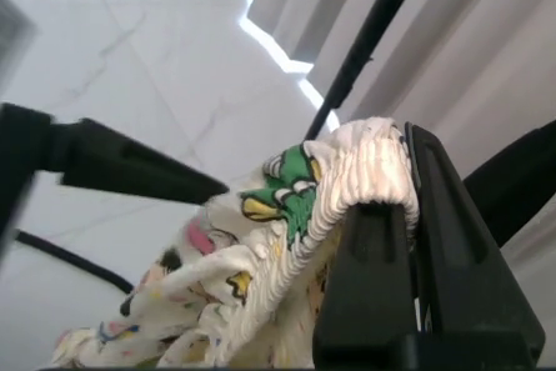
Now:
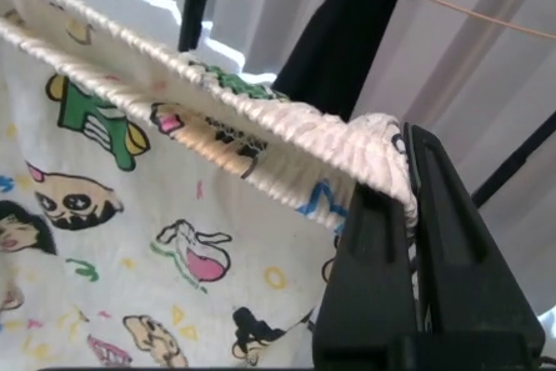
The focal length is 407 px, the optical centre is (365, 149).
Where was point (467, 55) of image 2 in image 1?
out of view
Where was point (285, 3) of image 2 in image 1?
[442, 68]
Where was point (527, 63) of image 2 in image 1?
out of view
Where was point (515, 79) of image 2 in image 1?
out of view
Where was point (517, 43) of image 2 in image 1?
out of view
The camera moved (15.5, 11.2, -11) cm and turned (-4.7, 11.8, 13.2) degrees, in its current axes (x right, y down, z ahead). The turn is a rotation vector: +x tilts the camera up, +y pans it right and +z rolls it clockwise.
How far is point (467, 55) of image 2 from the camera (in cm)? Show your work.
Match in image 1: out of view, so can't triangulate
Depth: about 102.1 cm
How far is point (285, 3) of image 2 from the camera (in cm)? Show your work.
Match in image 1: (442, 68)
Lens distortion: small
Without the rotation = (442, 68) rotated by (4.7, -11.8, -13.2) degrees = (334, 28)
Disparity in x = 334 - 285 = 49 px
Pixels from centre = 334 - 365 = -31 px
Depth = (focal length * move right - pixels from centre * move ahead) / disparity = (407 * 15.5 - (-31) * (-11)) / 49 = (6308.5 - 341) / 49 = 5967.5 / 49 = 121.8 cm
